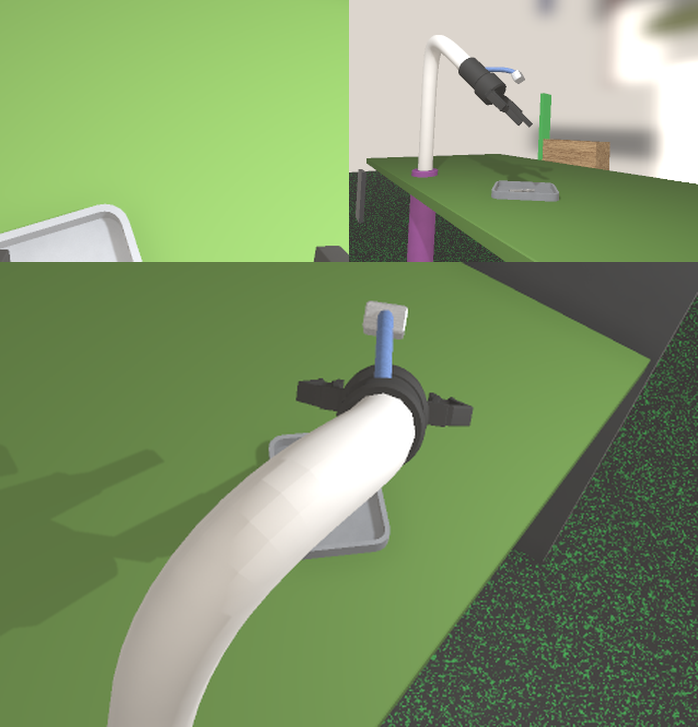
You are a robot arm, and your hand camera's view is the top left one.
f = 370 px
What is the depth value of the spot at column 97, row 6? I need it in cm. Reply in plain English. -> The spot at column 97, row 6 sits 45.9cm from the camera.
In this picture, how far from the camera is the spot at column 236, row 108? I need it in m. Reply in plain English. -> From the viewpoint of this photo, the spot at column 236, row 108 is 0.394m away.
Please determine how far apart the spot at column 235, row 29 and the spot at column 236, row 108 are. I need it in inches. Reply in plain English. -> Measured in 3D, the distance from the spot at column 235, row 29 to the spot at column 236, row 108 is 4.6in.
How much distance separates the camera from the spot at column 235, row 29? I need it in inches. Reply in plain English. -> The z-distance from the camera to the spot at column 235, row 29 is 18.0in.
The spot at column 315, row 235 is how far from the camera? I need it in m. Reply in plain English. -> In camera coordinates, the spot at column 315, row 235 has a depth of 0.330m.
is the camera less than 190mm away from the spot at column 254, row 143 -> no
